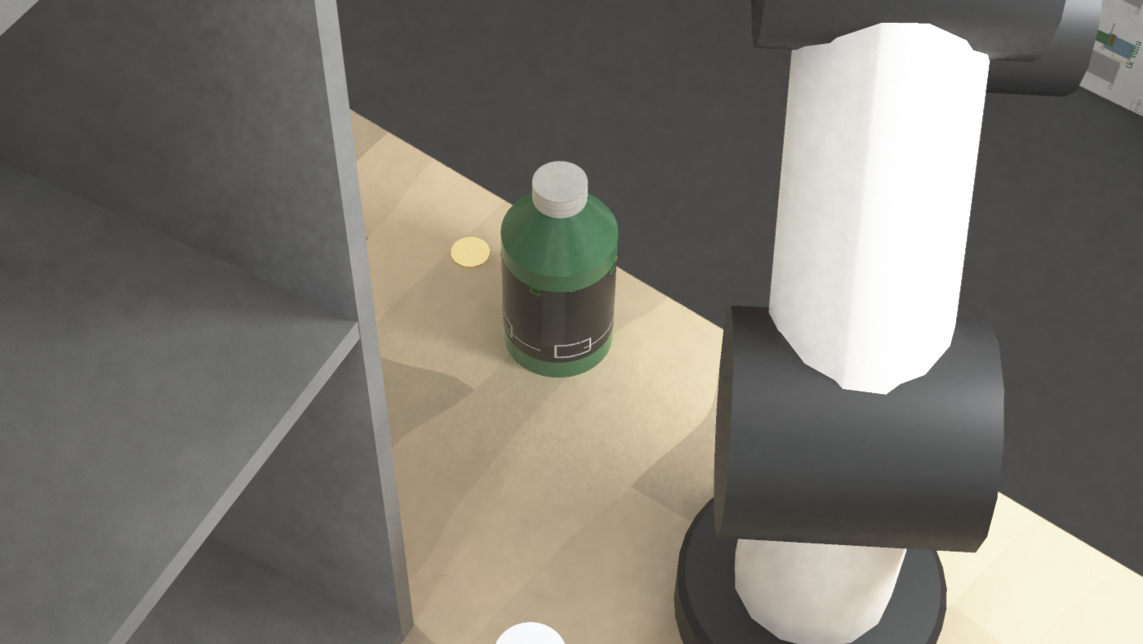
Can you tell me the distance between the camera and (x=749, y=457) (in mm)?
738

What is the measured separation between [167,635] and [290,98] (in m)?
0.397

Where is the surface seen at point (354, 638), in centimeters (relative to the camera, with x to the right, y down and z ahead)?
(-11.3, 16.5, 89.7)

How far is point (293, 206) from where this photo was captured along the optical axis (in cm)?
65.2

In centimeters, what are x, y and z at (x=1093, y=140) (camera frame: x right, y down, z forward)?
(63.1, -21.9, 207.5)

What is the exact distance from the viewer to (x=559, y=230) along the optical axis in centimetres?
93.5

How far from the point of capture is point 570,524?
37.58 inches

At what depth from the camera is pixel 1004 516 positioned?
0.961m

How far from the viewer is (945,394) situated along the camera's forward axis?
29.02 inches

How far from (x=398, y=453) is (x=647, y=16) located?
1320 millimetres

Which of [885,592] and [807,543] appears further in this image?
[885,592]

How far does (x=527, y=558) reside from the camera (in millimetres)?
941

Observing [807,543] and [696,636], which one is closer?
[807,543]

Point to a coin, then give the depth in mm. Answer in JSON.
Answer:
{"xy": [470, 252], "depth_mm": 1072}

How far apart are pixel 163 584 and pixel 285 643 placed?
28.1cm

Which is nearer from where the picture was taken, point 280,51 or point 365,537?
point 280,51

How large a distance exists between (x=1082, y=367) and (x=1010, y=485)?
0.184 metres

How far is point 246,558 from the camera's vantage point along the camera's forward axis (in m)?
0.926
